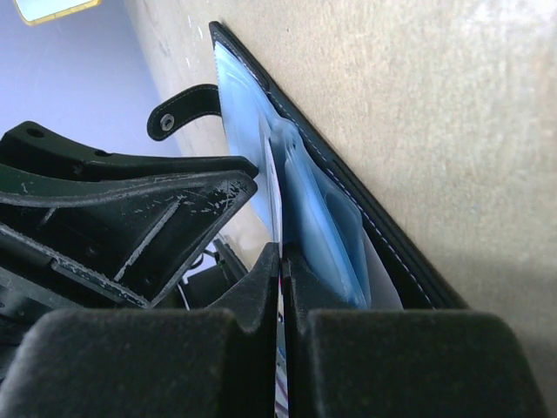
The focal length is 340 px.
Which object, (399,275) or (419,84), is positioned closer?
(419,84)

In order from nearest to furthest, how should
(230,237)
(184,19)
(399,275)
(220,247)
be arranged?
1. (399,275)
2. (184,19)
3. (230,237)
4. (220,247)

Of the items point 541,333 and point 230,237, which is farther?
point 230,237

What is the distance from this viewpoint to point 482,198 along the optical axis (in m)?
0.061

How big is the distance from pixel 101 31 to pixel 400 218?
694 mm

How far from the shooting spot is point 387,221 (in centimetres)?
9.0

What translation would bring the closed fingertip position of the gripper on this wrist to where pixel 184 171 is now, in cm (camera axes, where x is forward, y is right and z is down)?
(2.0, -4.8, -3.7)

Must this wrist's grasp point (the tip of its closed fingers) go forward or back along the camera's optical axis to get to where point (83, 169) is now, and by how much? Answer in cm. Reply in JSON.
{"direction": "forward", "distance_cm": 1.9}

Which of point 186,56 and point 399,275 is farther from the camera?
point 186,56

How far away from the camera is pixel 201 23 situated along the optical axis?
0.186 metres

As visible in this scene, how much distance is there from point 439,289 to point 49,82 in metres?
0.714

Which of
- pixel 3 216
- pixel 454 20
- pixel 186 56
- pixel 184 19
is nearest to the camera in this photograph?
pixel 454 20

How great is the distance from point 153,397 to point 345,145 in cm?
8.2

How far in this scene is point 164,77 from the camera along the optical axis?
431 millimetres

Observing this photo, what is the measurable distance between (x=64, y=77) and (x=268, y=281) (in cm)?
67.3

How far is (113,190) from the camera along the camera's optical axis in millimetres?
147

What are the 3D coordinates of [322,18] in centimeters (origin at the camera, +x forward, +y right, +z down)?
(8.5, 1.0, -4.9)

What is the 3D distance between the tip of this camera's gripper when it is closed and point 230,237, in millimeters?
296

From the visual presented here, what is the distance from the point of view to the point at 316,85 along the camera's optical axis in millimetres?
100

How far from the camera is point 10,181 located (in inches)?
5.40

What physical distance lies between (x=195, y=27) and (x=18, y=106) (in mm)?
552

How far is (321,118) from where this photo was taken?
0.104 m

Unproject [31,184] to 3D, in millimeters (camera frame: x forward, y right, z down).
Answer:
(141, -105, -12)

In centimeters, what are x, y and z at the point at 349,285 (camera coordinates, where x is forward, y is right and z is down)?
(9.7, 1.9, 2.0)

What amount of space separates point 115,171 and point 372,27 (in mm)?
145

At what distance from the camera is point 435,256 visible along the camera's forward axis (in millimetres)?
80

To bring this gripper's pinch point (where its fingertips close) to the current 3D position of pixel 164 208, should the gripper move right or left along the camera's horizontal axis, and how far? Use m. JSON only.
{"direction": "left", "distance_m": 0.054}
